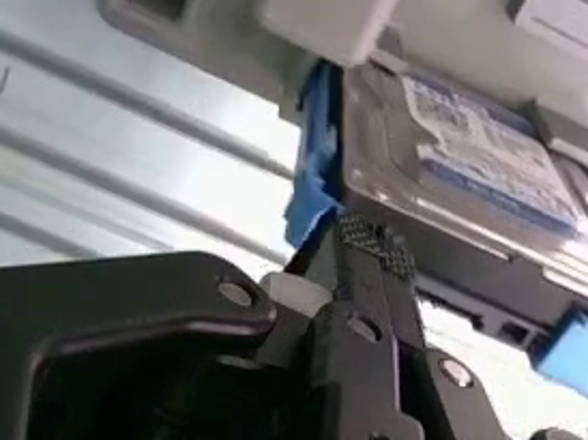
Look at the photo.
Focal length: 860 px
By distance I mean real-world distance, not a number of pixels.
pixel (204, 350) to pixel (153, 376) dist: 0.7cm
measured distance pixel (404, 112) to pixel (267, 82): 9.2cm
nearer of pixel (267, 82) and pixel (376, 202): pixel (376, 202)
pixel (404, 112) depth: 27.2cm
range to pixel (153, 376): 10.2cm
